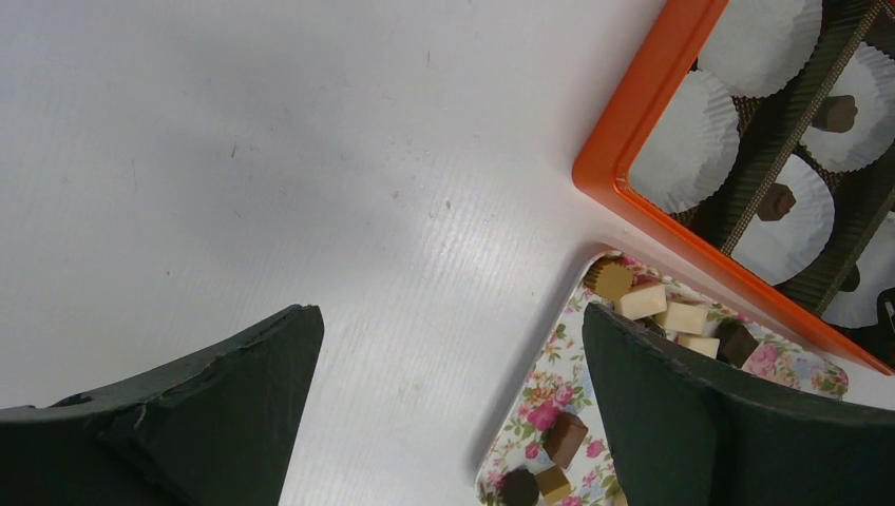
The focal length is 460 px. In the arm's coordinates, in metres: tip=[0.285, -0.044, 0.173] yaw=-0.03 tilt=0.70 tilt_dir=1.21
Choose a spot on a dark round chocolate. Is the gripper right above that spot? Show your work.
Dark round chocolate: pixel (524, 484)
Spot straight below the gripper: (388, 235)
Gap right in the picture ≈ 0.094 m
Gap up in the picture ≈ -0.192 m
Picture right, in the arm's axes = (cos(yaw), sin(yaw)) = (cos(-0.03), sin(-0.03)) = (1.000, -0.030)
Picture up, in the arm's axes = (-sin(yaw), cos(yaw)) = (0.030, 1.000)
Move = gap right × picture right + gap up × picture up = 0.094 × (1.000, -0.030) + (-0.192) × (0.030, 1.000) = (0.088, -0.195) m
New position = tip + move = (0.285, -0.044) + (0.088, -0.195) = (0.373, -0.239) m
Length of the move = √(0.088² + (-0.195)²) = 0.214 m
Lined up (within 0.02 m)? 0.214 ≥ 0.02, so no
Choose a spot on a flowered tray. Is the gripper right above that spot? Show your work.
Flowered tray: pixel (557, 389)
Spot straight below the gripper: (388, 235)
Gap right in the picture ≈ 0.124 m
Gap up in the picture ≈ -0.122 m
Picture right, in the arm's axes = (cos(yaw), sin(yaw)) = (cos(-0.03), sin(-0.03)) = (1.000, -0.030)
Picture up, in the arm's axes = (-sin(yaw), cos(yaw)) = (0.030, 1.000)
Move = gap right × picture right + gap up × picture up = 0.124 × (1.000, -0.030) + (-0.122) × (0.030, 1.000) = (0.120, -0.126) m
New position = tip + move = (0.285, -0.044) + (0.120, -0.126) = (0.405, -0.170) m
Length of the move = √(0.120² + (-0.126)²) = 0.174 m
Lined up (within 0.02 m)? 0.174 ≥ 0.02, so no
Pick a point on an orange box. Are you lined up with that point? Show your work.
Orange box: pixel (682, 34)
Spot straight below the gripper: (388, 235)
Gap right in the picture ≈ 0.174 m
Gap up in the picture ≈ 0.123 m
Picture right, in the arm's axes = (cos(yaw), sin(yaw)) = (cos(-0.03), sin(-0.03)) = (1.000, -0.030)
Picture up, in the arm's axes = (-sin(yaw), cos(yaw)) = (0.030, 1.000)
Move = gap right × picture right + gap up × picture up = 0.174 × (1.000, -0.030) + 0.123 × (0.030, 1.000) = (0.178, 0.118) m
New position = tip + move = (0.285, -0.044) + (0.178, 0.118) = (0.463, 0.074) m
Length of the move = √(0.178² + 0.118²) = 0.214 m
Lined up (within 0.02 m)? 0.214 ≥ 0.02, so no
